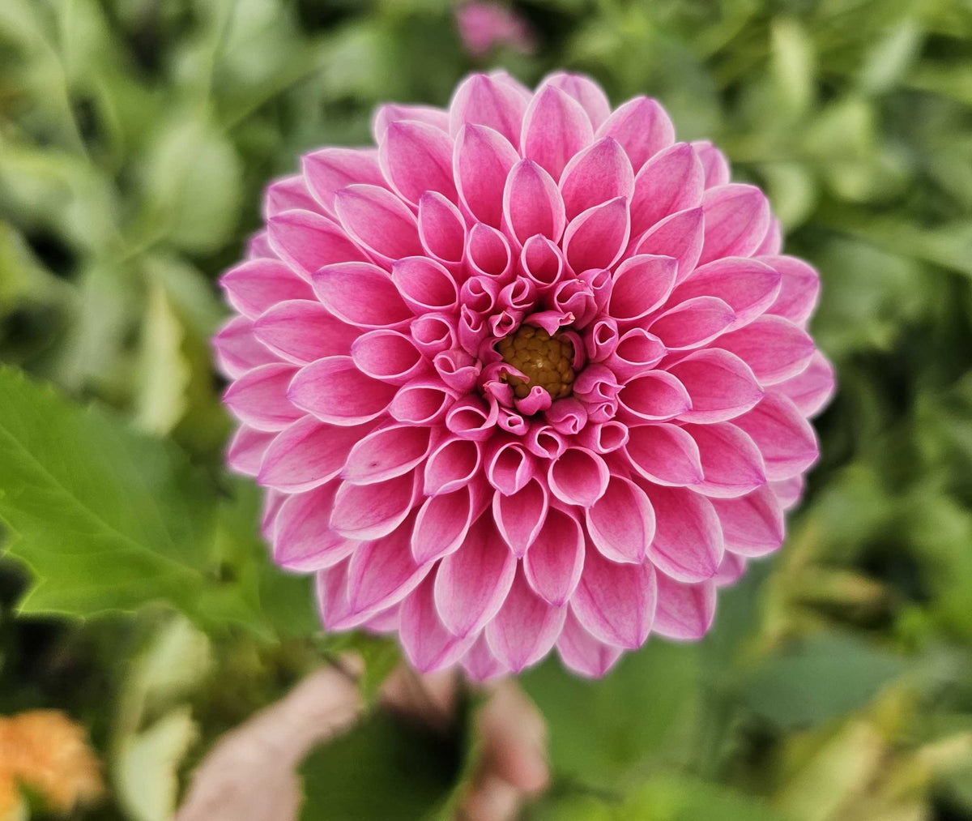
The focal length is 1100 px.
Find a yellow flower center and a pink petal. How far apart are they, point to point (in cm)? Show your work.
Yellow flower center: at (539, 361), depth ≈ 19.3 cm
Pink petal: at (475, 579), depth ≈ 18.0 cm
Gap in the image plane ≈ 3.8 cm
Depth gap = 19.3 − 18.0 = 1.3 cm
Straight-line distance = √(gap in the image plane² + depth gap²) = √(3.8² + 1.3²) = 4.0 cm
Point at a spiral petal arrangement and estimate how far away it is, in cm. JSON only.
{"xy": [521, 378], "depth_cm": 19.2}
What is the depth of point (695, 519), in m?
0.180
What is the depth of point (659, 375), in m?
0.182
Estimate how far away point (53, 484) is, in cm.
19.2
